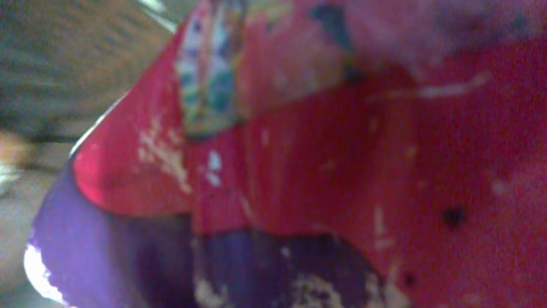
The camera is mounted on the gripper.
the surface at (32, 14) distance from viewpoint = 33.1 centimetres
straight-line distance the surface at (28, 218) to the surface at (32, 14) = 24.4 centimetres
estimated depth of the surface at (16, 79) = 31.2 centimetres
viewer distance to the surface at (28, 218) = 32.1 centimetres
